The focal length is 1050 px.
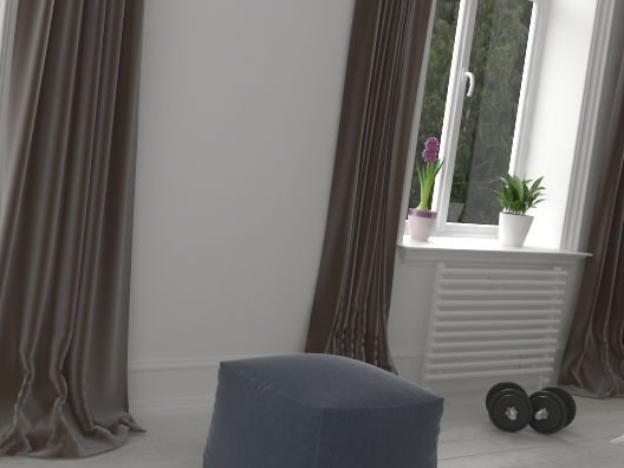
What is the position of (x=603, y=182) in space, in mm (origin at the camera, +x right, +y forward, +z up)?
(1443, 5325, 258)

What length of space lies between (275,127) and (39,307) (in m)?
1.22

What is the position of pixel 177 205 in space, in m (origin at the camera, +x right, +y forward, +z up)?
(-0.49, 3.81, 0.11)

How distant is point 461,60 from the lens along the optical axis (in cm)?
512

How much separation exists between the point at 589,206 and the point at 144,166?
2.63 m

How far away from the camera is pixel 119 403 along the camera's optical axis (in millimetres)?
3672

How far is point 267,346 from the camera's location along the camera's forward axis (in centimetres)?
420

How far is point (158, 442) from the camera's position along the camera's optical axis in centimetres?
358

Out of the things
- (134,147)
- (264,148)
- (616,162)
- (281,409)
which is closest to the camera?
(281,409)

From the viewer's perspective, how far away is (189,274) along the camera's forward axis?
3.89 metres

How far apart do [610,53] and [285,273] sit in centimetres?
222

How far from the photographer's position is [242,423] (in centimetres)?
310

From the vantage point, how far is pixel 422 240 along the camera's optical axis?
485 centimetres

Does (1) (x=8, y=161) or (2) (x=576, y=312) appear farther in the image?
(2) (x=576, y=312)

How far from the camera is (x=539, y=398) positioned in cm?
441

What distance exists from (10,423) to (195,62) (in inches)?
55.8

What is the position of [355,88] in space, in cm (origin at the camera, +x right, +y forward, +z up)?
(17, 419, 58)

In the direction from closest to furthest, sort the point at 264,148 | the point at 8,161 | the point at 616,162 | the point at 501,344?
the point at 8,161 < the point at 264,148 < the point at 501,344 < the point at 616,162

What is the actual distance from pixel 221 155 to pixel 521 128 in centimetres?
216

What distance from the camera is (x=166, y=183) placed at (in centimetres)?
376

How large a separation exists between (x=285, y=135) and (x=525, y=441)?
1.55 m

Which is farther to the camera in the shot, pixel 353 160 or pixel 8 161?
pixel 353 160

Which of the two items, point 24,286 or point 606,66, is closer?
point 24,286
